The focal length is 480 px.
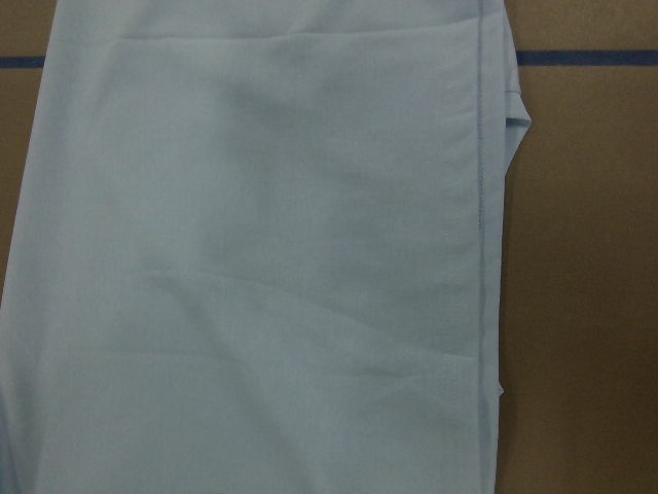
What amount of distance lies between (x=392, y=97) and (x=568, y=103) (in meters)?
0.106

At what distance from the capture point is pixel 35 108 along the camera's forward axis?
37.2cm

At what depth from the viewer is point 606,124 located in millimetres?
281

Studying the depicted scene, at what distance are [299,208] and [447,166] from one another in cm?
9.8

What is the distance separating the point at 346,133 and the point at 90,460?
27.9 cm

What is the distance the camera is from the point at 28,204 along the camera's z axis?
361 millimetres

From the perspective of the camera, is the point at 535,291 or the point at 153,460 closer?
the point at 535,291

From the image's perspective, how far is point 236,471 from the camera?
0.974 feet

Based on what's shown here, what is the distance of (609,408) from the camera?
0.260m

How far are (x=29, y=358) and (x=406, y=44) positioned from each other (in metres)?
0.343

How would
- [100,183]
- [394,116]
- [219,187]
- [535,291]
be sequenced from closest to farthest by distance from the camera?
1. [535,291]
2. [394,116]
3. [219,187]
4. [100,183]

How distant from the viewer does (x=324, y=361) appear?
0.295 m

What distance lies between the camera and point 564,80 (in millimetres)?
290

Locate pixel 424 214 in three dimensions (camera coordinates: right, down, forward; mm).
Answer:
(58, -19, 295)

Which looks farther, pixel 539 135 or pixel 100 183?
pixel 100 183

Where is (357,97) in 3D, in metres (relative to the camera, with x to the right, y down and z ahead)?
(0.018, -0.098, 0.314)

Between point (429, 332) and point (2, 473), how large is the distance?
1.025 feet

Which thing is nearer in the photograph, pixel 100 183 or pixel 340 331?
pixel 340 331

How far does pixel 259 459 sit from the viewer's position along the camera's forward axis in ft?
0.966

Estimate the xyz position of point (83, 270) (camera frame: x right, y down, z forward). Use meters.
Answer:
(-0.178, 0.018, 0.343)

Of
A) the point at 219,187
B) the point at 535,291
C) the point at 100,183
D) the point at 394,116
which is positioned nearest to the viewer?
the point at 535,291

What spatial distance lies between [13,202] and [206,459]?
0.244 metres

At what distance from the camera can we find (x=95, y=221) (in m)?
0.346
